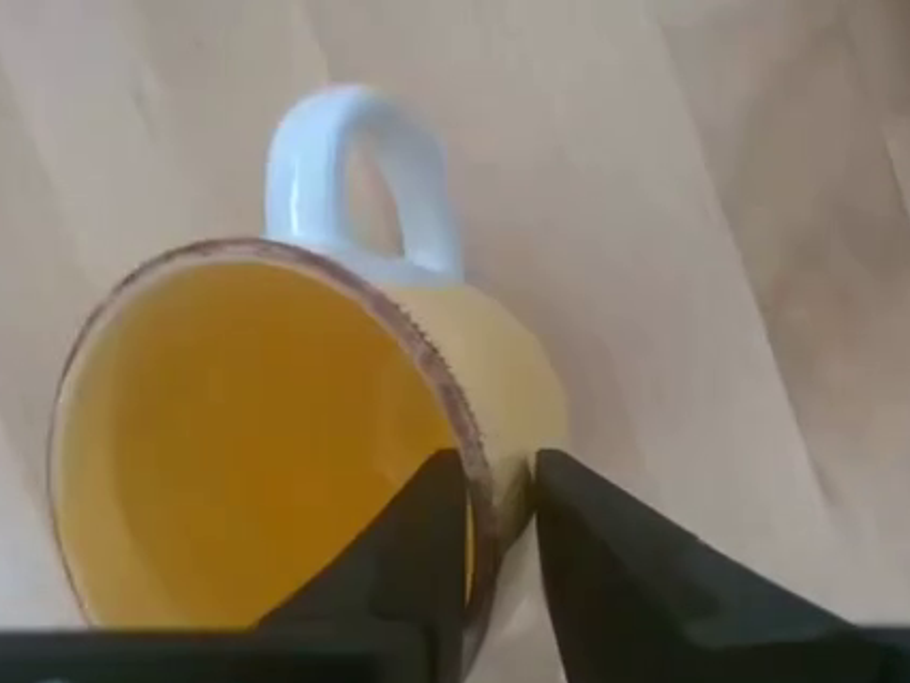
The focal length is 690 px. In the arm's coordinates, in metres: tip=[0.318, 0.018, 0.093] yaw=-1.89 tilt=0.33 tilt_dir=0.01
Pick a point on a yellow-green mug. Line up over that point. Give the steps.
Yellow-green mug: at (290, 358)
Where the gripper would land: (493, 495)
Error right in the picture ≈ -0.037 m
Error up in the picture ≈ 0.022 m
Picture right, in the arm's axes = (cos(yaw), sin(yaw)) = (cos(-1.89), sin(-1.89)) = (-0.314, -0.949)
Picture up, in the arm's axes = (-sin(yaw), cos(yaw)) = (0.949, -0.314)
Move = error right · picture right + error up · picture up = -0.037 · (-0.314, -0.949) + 0.022 · (0.949, -0.314) = (0.032, 0.028) m
Goal = tip + move = (0.318, 0.018) + (0.032, 0.028) = (0.350, 0.046) m
Distance to move = √(0.032² + 0.028²) = 0.043 m
Already lined up (within 0.02 m)? 0.043 ≥ 0.02, so no
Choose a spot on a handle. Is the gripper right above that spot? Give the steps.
Handle: at (341, 116)
Where the gripper would land: (493, 495)
Error right in the picture ≈ -0.025 m
Error up in the picture ≈ 0.061 m
Picture right, in the arm's axes = (cos(yaw), sin(yaw)) = (cos(-1.89), sin(-1.89)) = (-0.314, -0.949)
Picture up, in the arm's axes = (-sin(yaw), cos(yaw)) = (0.949, -0.314)
Move = error right · picture right + error up · picture up = -0.025 · (-0.314, -0.949) + 0.061 · (0.949, -0.314) = (0.066, 0.005) m
Goal = tip + move = (0.318, 0.018) + (0.066, 0.005) = (0.384, 0.023) m
Distance to move = √(0.066² + 0.005²) = 0.066 m
Lined up (within 0.02 m)? 0.066 ≥ 0.02, so no
